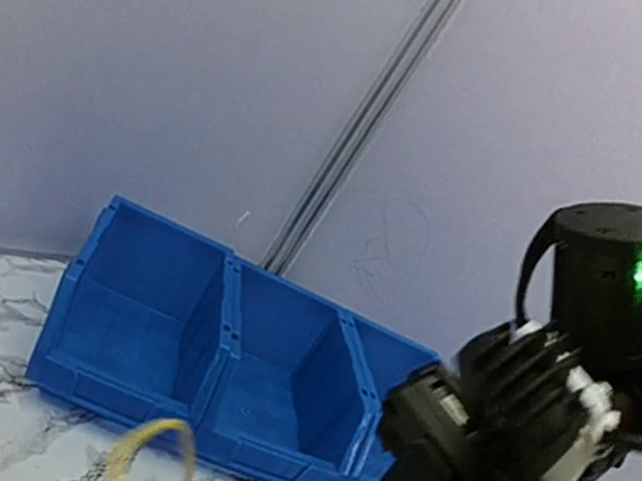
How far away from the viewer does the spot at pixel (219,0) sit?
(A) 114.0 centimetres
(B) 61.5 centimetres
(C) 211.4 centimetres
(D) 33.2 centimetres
(B)
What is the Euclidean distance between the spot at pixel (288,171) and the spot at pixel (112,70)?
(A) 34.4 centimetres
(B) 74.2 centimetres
(A)
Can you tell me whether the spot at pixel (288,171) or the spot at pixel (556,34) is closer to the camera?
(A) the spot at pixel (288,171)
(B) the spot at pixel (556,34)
(B)
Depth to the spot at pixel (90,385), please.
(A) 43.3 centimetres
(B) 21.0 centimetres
(A)
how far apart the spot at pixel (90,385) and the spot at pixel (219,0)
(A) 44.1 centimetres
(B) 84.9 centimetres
(A)
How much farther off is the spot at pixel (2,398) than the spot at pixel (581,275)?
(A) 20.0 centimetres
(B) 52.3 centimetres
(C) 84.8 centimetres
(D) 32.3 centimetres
(A)
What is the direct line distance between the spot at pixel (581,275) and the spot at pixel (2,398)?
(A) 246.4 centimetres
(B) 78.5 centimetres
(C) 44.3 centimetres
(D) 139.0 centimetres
(C)
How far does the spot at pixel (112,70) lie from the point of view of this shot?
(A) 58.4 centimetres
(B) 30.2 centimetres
(A)
